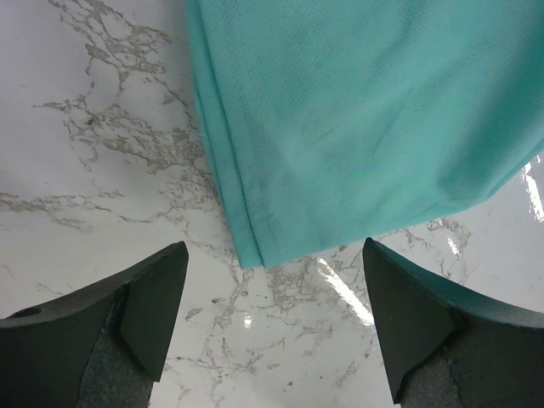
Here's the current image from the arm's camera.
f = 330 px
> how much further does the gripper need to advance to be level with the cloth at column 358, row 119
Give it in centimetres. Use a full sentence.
Only counting the approach direction, the cloth at column 358, row 119 is forward of the fingertip plane by 6.0 centimetres.
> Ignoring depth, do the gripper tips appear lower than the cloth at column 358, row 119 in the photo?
Yes.
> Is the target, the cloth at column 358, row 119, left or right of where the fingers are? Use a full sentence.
Relative to my fingers, the cloth at column 358, row 119 is on my right.
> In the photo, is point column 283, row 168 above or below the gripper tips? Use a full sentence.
Point column 283, row 168 appears above the gripper tips in the photo.
